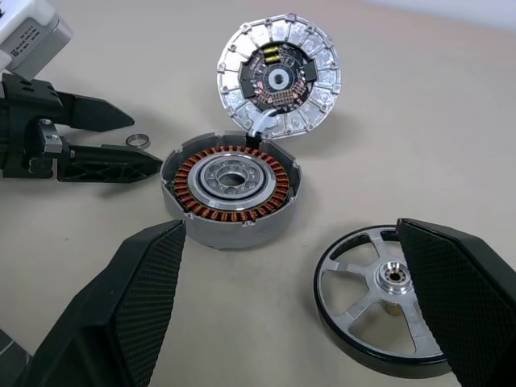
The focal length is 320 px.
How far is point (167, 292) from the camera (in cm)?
8.3
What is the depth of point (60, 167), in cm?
19.5
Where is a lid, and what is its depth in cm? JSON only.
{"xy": [278, 76], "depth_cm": 24.2}
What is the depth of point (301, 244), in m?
0.206
